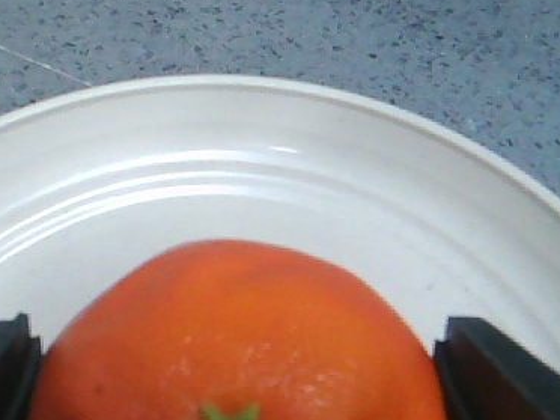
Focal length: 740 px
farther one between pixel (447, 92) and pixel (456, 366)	pixel (447, 92)
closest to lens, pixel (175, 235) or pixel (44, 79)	pixel (175, 235)
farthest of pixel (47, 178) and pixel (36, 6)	pixel (36, 6)
